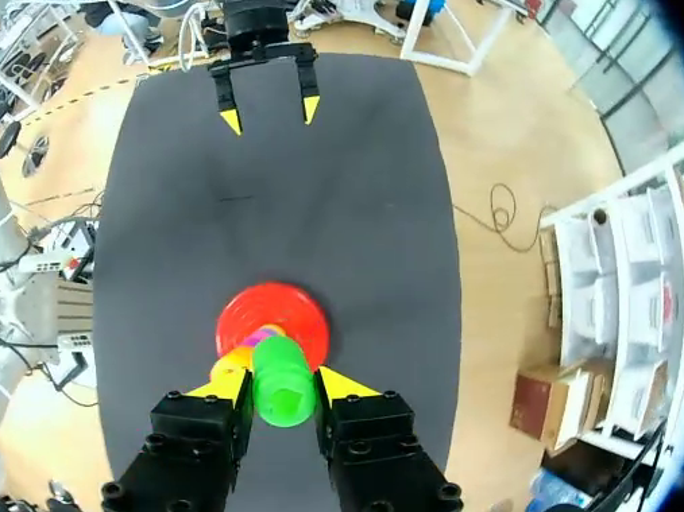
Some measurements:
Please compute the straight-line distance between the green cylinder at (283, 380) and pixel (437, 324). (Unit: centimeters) About 39.5 cm.
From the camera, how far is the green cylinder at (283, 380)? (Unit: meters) About 0.095 m.
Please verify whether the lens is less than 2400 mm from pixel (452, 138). Yes.
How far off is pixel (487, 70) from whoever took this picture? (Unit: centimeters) About 151.0 cm.
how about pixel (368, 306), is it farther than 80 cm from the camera No.
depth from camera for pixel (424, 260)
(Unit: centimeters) About 45.8 cm.
